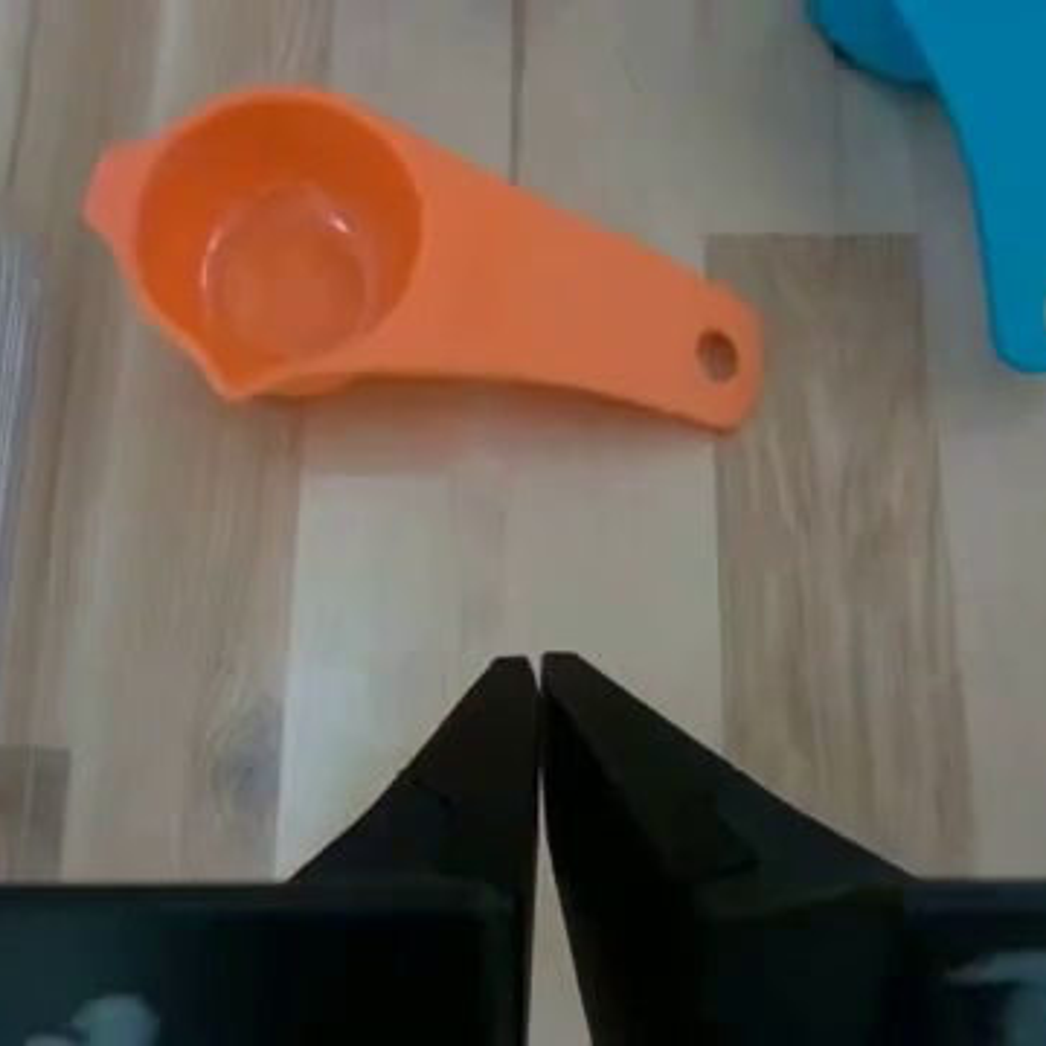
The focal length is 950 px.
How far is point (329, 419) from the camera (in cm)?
20.2
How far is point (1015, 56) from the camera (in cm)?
17.4
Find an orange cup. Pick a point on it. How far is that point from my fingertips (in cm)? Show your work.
Where the fingertips would meet: at (535, 698), depth ≈ 11.0 cm
Orange cup: at (338, 260), depth ≈ 20.5 cm
Ahead = object depth − fingertip depth = 20.5 − 11.0 = 9.5 cm
Right of the fingertips ≈ -3.4 cm
Down from the fingertips ≈ -7.9 cm
Total distance = √(ahead² + right² + down²) = √(9.5² + (-3.4)² + (-7.9)²) = 12.8 cm
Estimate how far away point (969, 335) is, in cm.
19.6
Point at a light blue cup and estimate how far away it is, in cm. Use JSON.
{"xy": [1035, 62], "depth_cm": 17.4}
